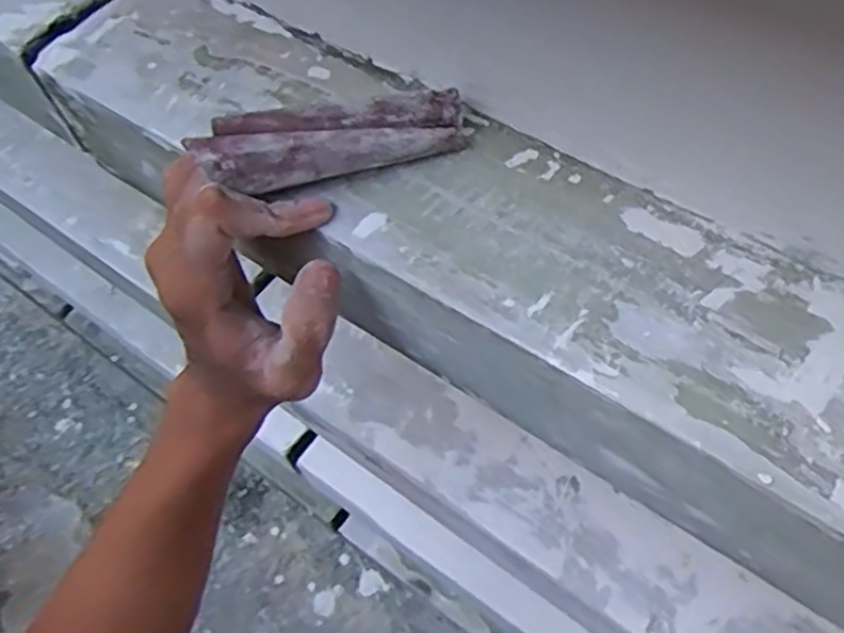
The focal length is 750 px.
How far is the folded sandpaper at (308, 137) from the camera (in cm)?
30.5
